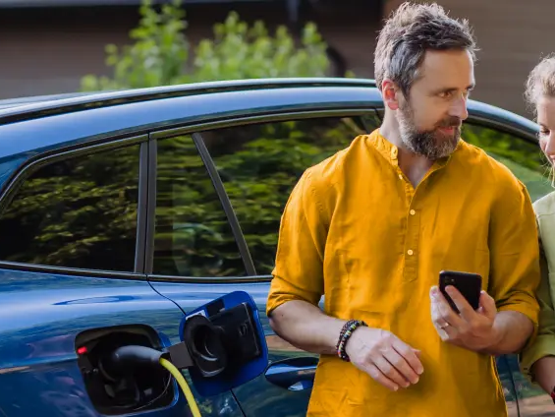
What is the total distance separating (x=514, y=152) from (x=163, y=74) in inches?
198

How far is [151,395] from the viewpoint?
2.84 metres

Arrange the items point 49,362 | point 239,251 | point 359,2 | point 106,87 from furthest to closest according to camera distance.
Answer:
point 359,2, point 106,87, point 239,251, point 49,362

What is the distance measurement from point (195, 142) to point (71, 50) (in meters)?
11.7

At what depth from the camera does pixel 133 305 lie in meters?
2.88

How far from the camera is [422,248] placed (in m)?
2.72

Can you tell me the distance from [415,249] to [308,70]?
663cm

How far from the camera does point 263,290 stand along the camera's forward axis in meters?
3.31

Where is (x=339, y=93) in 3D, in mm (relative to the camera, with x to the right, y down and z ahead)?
(161, -299, 3742)

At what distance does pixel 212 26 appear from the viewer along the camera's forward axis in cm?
1363

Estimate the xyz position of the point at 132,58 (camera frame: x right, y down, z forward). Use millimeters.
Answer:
(-932, -960, 9199)

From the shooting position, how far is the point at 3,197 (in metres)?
2.83

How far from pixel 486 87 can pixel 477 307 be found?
10.4m

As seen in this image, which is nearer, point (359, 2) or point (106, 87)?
point (106, 87)

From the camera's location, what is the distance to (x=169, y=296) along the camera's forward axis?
3003 mm

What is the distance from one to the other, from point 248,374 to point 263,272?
1.98ft

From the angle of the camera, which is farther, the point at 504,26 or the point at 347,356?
the point at 504,26

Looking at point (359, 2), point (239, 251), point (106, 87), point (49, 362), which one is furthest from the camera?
point (359, 2)

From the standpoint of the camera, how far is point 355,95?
377 centimetres

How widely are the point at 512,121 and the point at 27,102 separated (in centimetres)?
142

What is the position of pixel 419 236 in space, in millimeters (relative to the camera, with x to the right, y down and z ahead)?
(271, 53, 2729)

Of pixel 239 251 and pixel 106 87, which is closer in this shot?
pixel 239 251

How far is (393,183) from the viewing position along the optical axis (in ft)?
9.05
